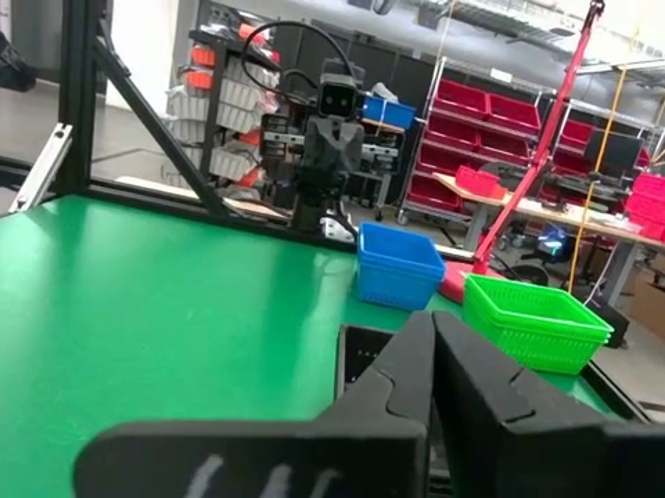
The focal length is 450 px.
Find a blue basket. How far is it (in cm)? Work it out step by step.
Pixel: (401, 270)
Opposite edges: (359, 260), (443, 277)
Apparent size = sqrt((443 - 359)^2 + (277 - 260)^2) = 86 px
Real size: about 10.9 cm
Distance from the camera = focal length * real size / apparent size = 450 * 10.9 / 86 = 57.0 cm
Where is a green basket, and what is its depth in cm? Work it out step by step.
Pixel: (539, 324)
Opposite edges: (472, 275), (588, 360)
Apparent size = sqrt((588 - 472)^2 + (360 - 275)^2) = 144 px
Real size: about 16.6 cm
Distance from the camera = focal length * real size / apparent size = 450 * 16.6 / 144 = 51.9 cm
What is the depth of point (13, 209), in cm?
57.2
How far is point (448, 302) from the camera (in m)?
0.665
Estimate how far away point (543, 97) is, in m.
4.481
